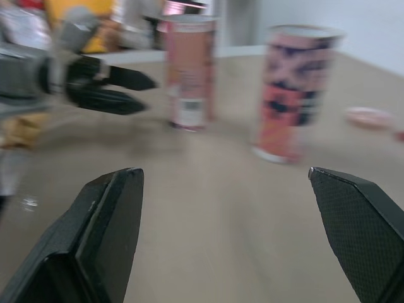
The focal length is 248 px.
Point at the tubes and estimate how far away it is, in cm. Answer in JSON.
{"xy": [294, 87], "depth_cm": 26.5}
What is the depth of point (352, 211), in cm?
7.4
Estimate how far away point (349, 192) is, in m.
0.08
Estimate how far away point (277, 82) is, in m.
0.27
